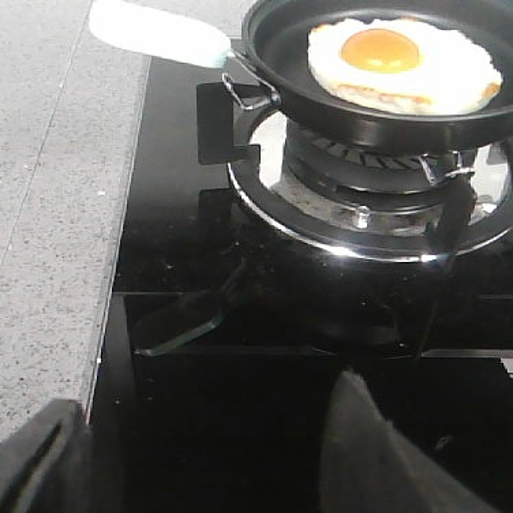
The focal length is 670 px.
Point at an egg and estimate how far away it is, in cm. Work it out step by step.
Position in the image: (403, 64)
Edges: (310, 66), (493, 66)
Span in the image = 493 - 310 = 183 px
Physical span: about 9.3 cm
Depth = focal length * physical span / span in the image = 670 * 9.3 / 183 = 34.0 cm
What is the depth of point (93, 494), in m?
0.260
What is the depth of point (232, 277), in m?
0.343
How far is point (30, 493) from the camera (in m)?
0.088
